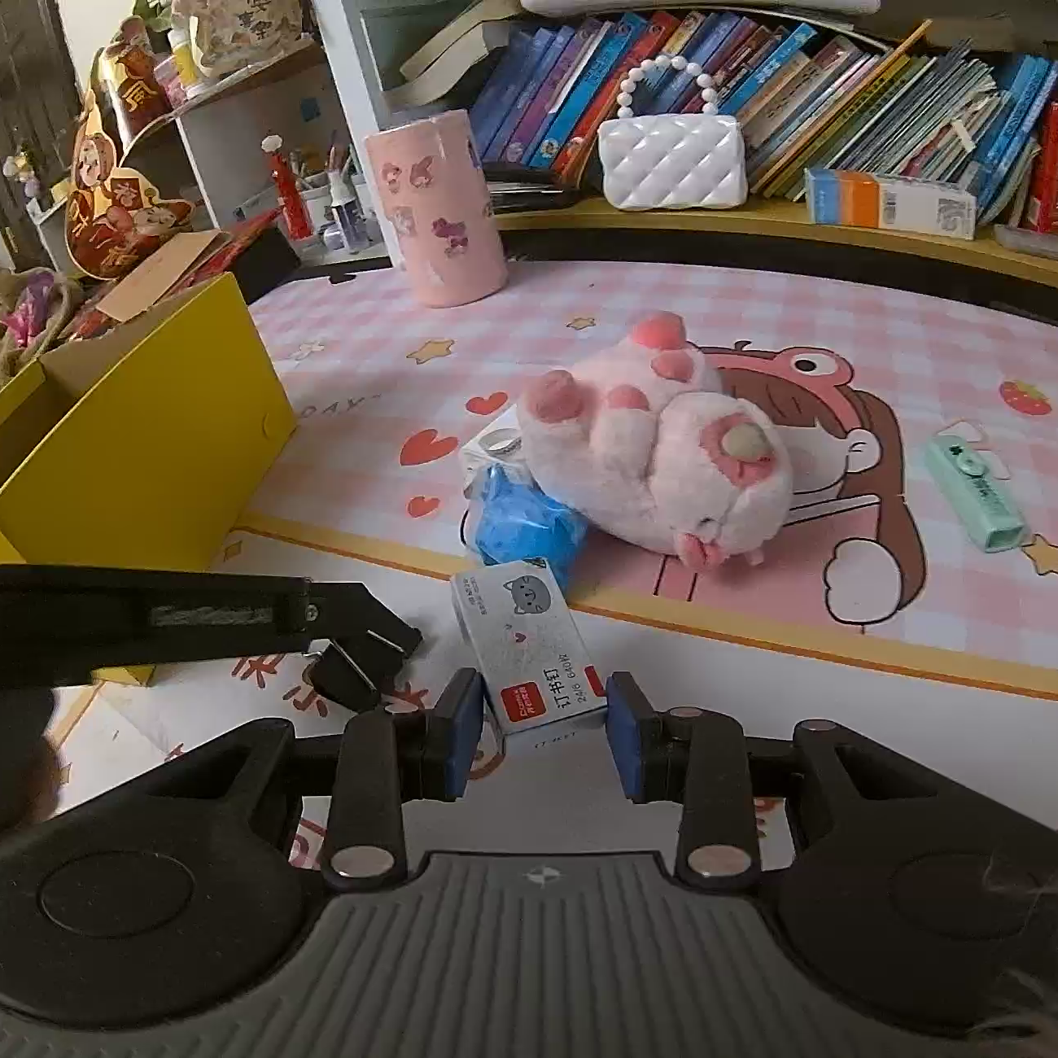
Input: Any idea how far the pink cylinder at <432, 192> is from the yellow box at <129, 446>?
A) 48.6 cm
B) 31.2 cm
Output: B
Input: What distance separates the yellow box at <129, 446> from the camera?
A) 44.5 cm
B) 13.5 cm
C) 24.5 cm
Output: C
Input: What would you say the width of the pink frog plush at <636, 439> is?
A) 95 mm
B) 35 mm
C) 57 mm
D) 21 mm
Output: A
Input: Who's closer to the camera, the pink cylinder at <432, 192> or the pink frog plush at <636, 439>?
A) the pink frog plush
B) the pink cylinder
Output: A
